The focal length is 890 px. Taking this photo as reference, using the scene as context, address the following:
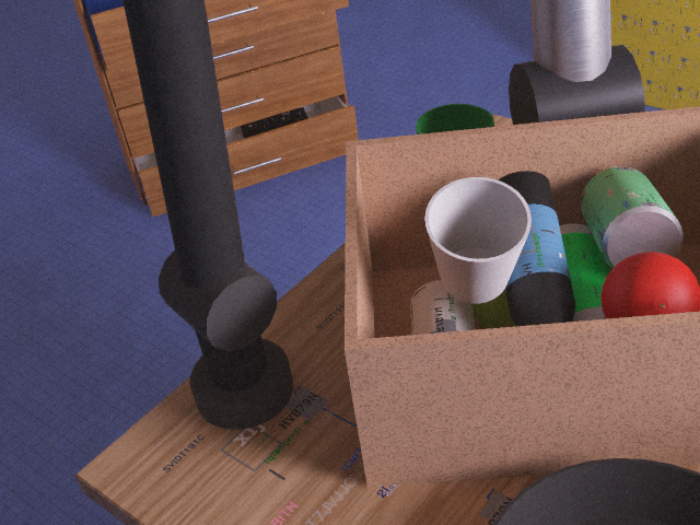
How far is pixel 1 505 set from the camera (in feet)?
6.340

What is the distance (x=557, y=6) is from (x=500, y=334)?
1.367ft

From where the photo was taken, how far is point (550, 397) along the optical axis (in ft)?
2.334

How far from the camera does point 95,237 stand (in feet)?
8.756

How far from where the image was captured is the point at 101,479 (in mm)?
826

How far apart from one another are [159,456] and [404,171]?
372 millimetres

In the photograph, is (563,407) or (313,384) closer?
(563,407)

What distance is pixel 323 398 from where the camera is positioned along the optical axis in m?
0.872

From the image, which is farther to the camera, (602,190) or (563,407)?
(602,190)

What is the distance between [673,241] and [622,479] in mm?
232

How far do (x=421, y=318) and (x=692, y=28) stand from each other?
2.146 metres

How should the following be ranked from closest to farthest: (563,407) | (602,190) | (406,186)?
(563,407), (602,190), (406,186)

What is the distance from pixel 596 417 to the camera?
0.726 metres

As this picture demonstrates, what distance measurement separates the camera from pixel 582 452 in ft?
2.475

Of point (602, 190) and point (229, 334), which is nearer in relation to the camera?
point (229, 334)

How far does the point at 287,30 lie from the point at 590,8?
1.802 m

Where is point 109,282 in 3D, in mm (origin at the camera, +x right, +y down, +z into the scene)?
(-670, 56, 2493)

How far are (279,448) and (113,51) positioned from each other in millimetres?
1731

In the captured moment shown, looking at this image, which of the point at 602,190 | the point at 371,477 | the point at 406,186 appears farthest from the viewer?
the point at 406,186

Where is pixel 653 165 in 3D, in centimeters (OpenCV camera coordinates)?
(31.1, -9.9, 91.6)

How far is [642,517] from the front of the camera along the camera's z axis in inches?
28.55

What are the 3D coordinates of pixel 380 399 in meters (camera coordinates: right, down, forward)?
(0.024, 0.110, 0.714)

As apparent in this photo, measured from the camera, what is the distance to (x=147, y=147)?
2.652m
